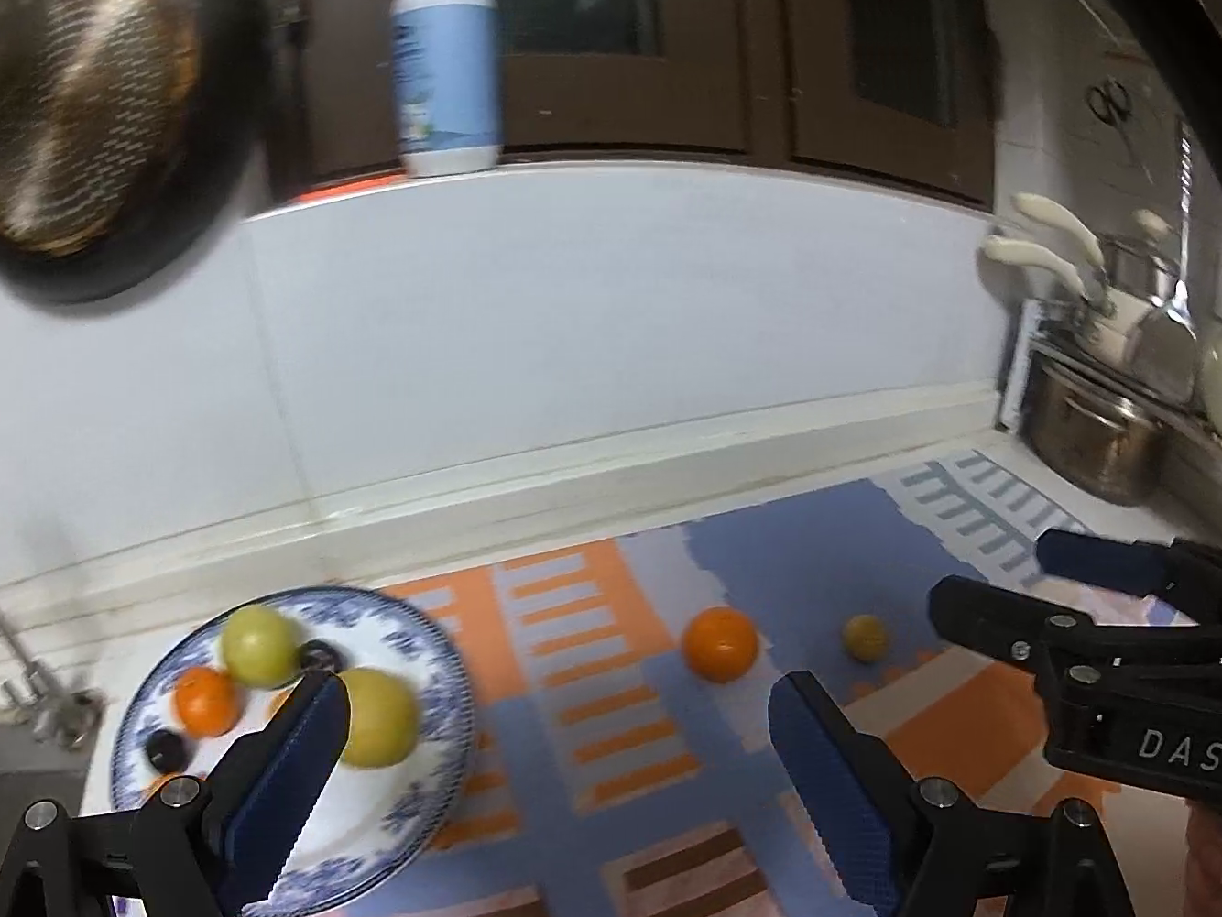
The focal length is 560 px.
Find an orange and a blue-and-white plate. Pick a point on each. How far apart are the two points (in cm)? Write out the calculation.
Orange: at (720, 641), depth ≈ 26.4 cm
Blue-and-white plate: at (369, 827), depth ≈ 20.7 cm
Difference in the image plane ≈ 17.6 cm
Depth difference = 26.4 - 20.7 = 5.7 cm
Straight-line distance = sqrt(difference in the image plane^2 + depth difference^2) = sqrt(17.6^2 + 5.7^2) = 18.5 cm
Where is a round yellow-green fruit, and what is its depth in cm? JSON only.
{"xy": [384, 707], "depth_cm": 22.9}
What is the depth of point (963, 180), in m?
0.427
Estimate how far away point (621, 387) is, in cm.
37.6
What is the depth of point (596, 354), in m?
0.358
